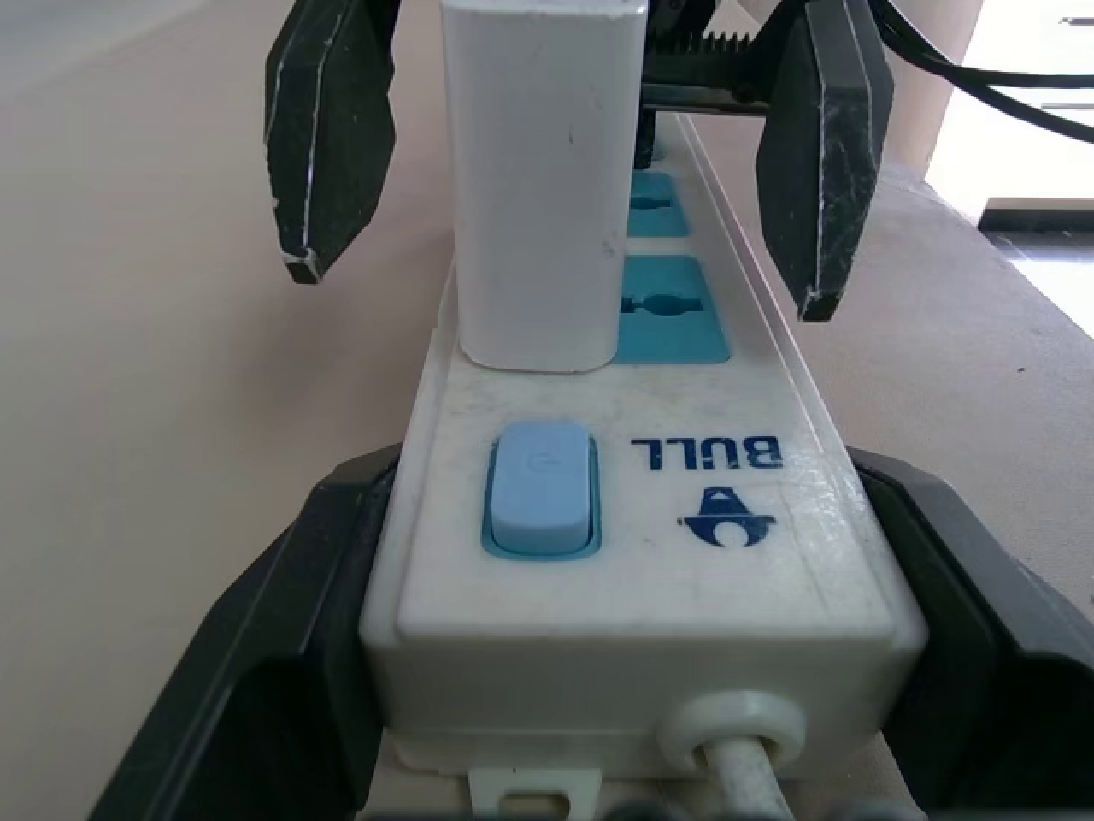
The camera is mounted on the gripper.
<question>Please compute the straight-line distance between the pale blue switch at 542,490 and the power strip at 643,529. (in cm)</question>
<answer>Roughly 1.2 cm</answer>
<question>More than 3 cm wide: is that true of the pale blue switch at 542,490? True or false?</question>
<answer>False</answer>
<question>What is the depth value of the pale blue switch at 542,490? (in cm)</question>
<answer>Roughly 7.4 cm</answer>
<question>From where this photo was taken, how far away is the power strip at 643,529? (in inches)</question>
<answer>Roughly 3.0 in</answer>
